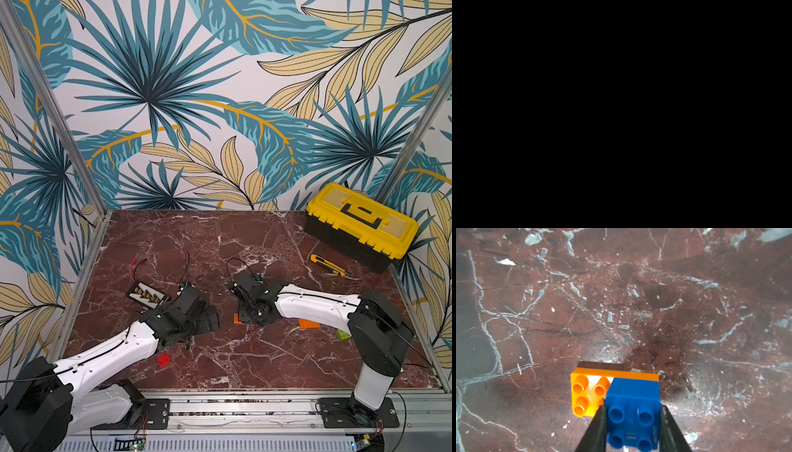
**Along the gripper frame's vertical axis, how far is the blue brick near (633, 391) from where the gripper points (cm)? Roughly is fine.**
Looking through the wrist camera, the vertical separation between the gripper's forward line and the blue brick near (633, 391) is 1 centimetre up.

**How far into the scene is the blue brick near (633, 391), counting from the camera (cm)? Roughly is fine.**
By my estimate, the blue brick near (633, 391) is 9 centimetres from the camera.

